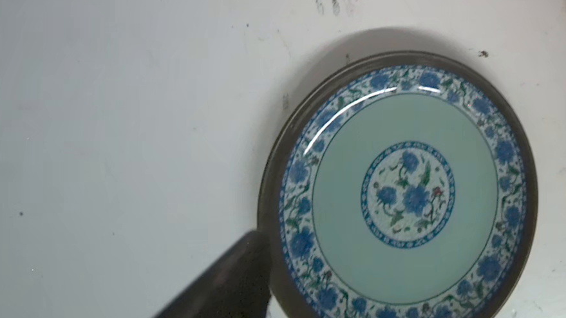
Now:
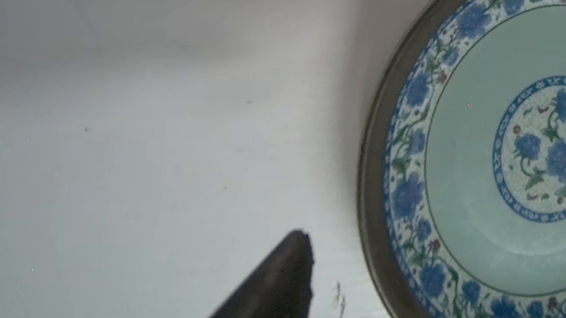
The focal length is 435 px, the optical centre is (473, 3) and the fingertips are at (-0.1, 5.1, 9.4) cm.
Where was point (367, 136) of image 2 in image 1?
[261, 206]
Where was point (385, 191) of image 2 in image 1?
[282, 240]
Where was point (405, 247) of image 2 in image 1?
[303, 276]
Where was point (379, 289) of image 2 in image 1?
[284, 308]
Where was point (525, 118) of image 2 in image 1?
[380, 176]
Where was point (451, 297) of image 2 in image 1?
[343, 309]
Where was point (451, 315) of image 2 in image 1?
out of view
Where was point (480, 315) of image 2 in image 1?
out of view
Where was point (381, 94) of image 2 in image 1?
[266, 179]
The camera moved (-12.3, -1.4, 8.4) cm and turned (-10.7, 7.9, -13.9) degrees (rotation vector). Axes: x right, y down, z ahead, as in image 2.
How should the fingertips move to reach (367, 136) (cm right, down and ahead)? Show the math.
In image 1: (261, 206)
Lens distortion: small
With the camera's turn undone = (261, 206) rotated by (10.7, -7.9, 13.9) degrees = (161, 63)
Parallax in x = 161 - 367 = -206 px
Pixels from centre = 161 - 473 = -312 px
Depth = (focal length × move right - pixels from centre × move ahead) / parallax = (435 × (-12.3) - (-312) × 8.4) / (-206) = (-5350.5 - (-2620.8)) / (-206) = -2729.7 / (-206) = 13.3 cm
Right of the camera ≈ -3.2 cm
Down from the camera ≈ 3.8 cm
Offset = (right, down, depth) - fingertips = (-3.2, 3.8, 13.3) - (-0.1, 5.1, 9.4) = (-3.1, -1.3, 3.9) cm
Would closing now pinch that exact spot? no
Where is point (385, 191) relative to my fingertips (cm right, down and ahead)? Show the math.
In image 1: (282, 240)
Lens distortion: small
With the camera's turn undone = (282, 240) rotated by (10.7, -7.9, 13.9) degrees = (179, 100)
Parallax in x = 179 - 385 = -206 px
Pixels from centre = 179 - 473 = -294 px
Depth = (focal length × move right - pixels from centre × move ahead) / parallax = (435 × (-12.3) - (-294) × 8.4) / (-206) = (-5350.5 - (-2469.6)) / (-206) = -2880.9 / (-206) = 14.0 cm
Right of the camera ≈ -2.8 cm
Down from the camera ≈ 5.7 cm
Offset = (right, down, depth) - fingertips = (-2.8, 5.7, 14.0) - (-0.1, 5.1, 9.4) = (-2.7, 0.6, 4.6) cm
Would closing now pinch that exact spot? no
